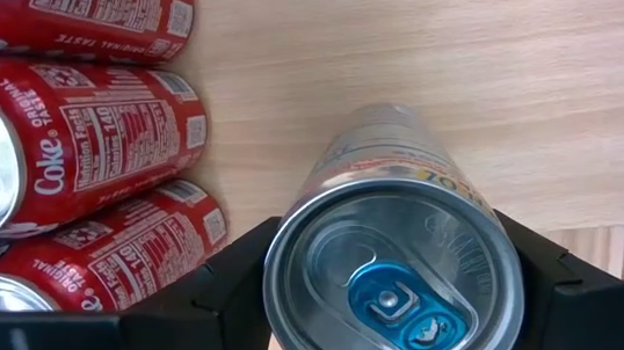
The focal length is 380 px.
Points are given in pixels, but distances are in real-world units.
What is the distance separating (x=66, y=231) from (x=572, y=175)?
247 millimetres

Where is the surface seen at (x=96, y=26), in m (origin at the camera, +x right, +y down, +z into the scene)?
(-0.086, -0.060, 0.152)

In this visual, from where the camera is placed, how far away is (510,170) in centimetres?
20.8

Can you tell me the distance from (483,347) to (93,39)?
0.174m

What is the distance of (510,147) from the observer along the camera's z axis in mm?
205

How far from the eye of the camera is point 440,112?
0.209 meters

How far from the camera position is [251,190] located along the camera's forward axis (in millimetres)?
240

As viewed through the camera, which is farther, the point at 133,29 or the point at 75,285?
the point at 133,29

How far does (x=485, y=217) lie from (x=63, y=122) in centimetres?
13.3

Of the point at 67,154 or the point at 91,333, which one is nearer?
the point at 91,333

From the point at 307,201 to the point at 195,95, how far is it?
0.543ft

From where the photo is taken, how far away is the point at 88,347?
3.7 centimetres

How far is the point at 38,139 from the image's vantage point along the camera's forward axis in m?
0.122

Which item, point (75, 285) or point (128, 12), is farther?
point (128, 12)

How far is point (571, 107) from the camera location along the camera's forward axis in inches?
7.65

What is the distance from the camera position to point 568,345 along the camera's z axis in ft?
0.179

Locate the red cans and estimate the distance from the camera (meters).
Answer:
(94, 148), 0.140 meters

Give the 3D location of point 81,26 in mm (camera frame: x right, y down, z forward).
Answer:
(-88, -57, 146)

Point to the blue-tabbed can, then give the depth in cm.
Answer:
[393, 261], 7.6 cm
